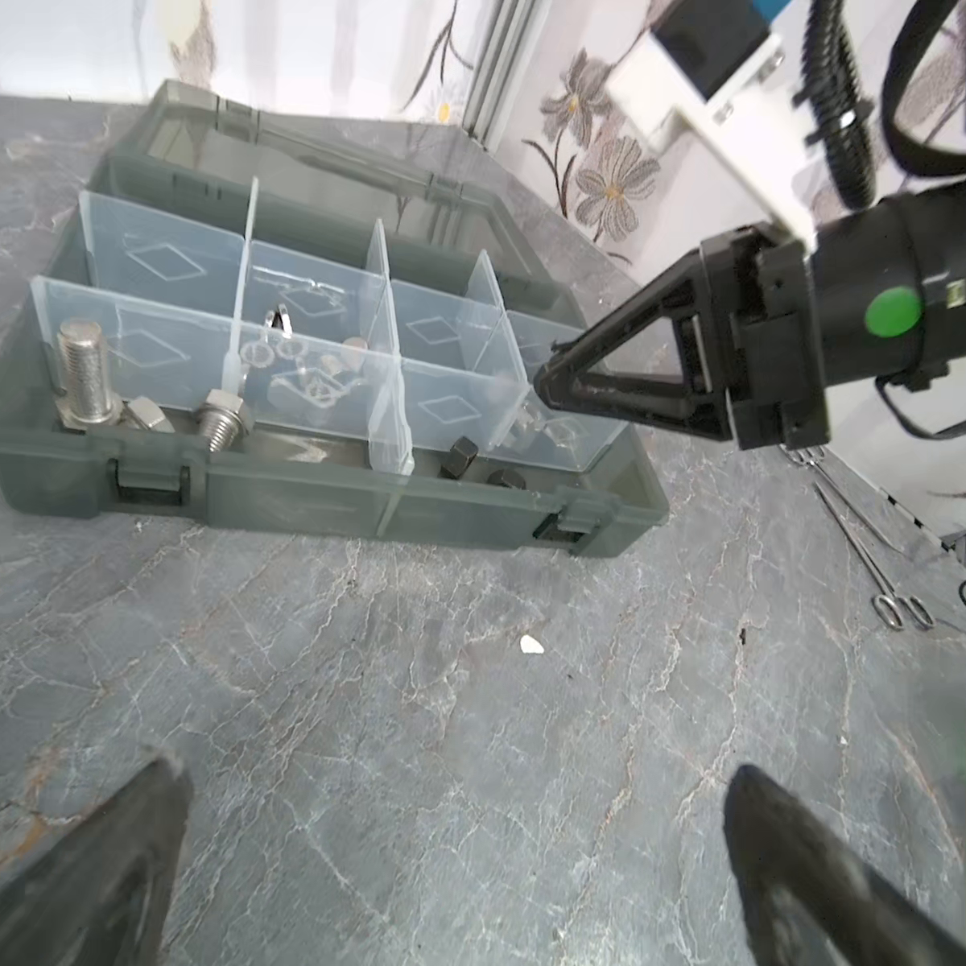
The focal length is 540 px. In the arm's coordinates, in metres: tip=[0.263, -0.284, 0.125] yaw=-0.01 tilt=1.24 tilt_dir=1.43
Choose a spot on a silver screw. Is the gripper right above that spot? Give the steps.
Silver screw: at (91, 404)
Going straight down, the gripper lands at: (321, 885)
Error right in the picture ≈ -0.120 m
Error up in the picture ≈ 0.138 m
Picture right, in the arm's axes = (cos(yaw), sin(yaw)) = (cos(-0.01), sin(-0.01)) = (1.000, -0.010)
Picture up, in the arm's axes = (-sin(yaw), cos(yaw)) = (0.010, 1.000)
Move = error right × picture right + error up × picture up = -0.120 × (1.000, -0.010) + 0.138 × (0.010, 1.000) = (-0.119, 0.139) m
New position = tip + move = (0.263, -0.284) + (-0.119, 0.139) = (0.144, -0.145) m
Length of the move = √((-0.119)² + 0.139²) = 0.183 m
Lined up (within 0.02 m)? 0.183 ≥ 0.02, so no
